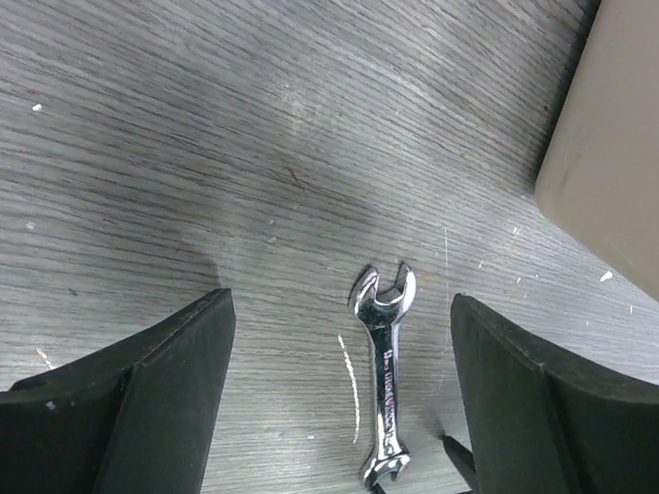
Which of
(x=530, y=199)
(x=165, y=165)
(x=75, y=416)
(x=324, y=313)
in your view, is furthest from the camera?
(x=530, y=199)

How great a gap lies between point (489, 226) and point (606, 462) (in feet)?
0.48

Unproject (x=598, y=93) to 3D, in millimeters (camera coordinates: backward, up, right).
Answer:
(-154, 53, 93)

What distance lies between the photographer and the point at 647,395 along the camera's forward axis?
0.07 meters

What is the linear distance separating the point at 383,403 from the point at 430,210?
0.347 ft

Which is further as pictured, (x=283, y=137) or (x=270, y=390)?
(x=270, y=390)

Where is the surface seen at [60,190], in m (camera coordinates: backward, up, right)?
(-0.117, 0.014, -0.067)

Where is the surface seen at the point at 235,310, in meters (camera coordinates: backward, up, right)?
(-0.160, -0.022, -0.032)

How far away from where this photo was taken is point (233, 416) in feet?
0.61

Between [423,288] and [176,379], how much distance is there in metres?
0.12

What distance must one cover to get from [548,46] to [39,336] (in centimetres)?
19.2

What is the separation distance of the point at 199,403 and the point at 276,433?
97 millimetres

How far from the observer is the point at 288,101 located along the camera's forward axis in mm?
131

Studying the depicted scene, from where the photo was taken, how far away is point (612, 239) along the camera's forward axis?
153mm

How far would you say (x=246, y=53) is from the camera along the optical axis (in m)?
0.12

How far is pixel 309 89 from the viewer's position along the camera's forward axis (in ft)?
0.43

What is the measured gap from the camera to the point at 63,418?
0.202ft

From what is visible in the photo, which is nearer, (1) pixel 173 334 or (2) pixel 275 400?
(1) pixel 173 334

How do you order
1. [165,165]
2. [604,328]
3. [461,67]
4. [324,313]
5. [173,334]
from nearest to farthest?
[173,334] < [165,165] < [461,67] < [324,313] < [604,328]

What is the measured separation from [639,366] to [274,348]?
35.7 centimetres

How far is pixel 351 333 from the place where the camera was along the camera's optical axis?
0.19 m

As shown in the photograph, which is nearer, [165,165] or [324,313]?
[165,165]

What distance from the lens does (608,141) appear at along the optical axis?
15.2 cm
